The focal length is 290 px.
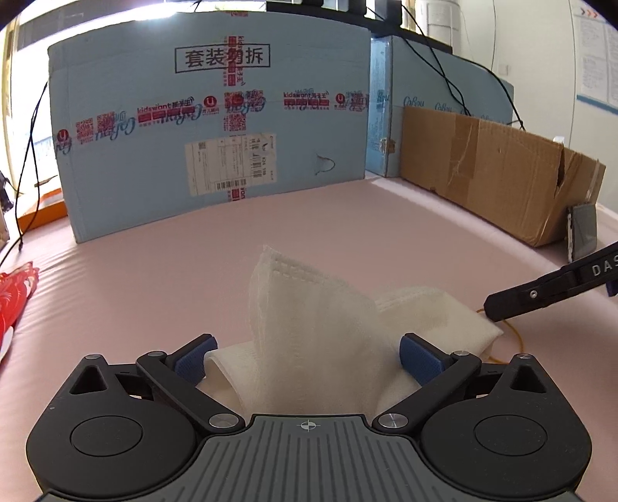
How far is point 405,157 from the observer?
48.9cm

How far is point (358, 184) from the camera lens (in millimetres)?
469

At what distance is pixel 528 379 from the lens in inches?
2.77

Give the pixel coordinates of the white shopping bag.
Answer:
(320, 327)

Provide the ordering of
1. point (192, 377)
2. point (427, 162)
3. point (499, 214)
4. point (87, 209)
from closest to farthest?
point (192, 377)
point (87, 209)
point (499, 214)
point (427, 162)

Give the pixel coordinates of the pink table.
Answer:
(193,262)

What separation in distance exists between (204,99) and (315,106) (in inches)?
6.53

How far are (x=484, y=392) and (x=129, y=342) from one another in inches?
8.29

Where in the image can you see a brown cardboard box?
[497,173]

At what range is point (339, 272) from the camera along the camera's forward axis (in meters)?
0.250

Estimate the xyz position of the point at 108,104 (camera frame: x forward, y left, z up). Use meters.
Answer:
(0.243, 0.243, 0.195)

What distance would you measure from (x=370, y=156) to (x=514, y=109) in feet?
1.574

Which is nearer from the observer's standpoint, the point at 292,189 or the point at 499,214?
the point at 499,214

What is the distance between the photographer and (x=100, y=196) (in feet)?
0.948

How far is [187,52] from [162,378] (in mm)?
370

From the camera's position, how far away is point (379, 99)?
45.8 centimetres

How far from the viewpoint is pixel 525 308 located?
0.148 metres

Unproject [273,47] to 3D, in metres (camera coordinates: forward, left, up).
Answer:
(0.310, 0.050, 0.301)

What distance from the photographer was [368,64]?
38.2cm

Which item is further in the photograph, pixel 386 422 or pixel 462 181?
pixel 462 181
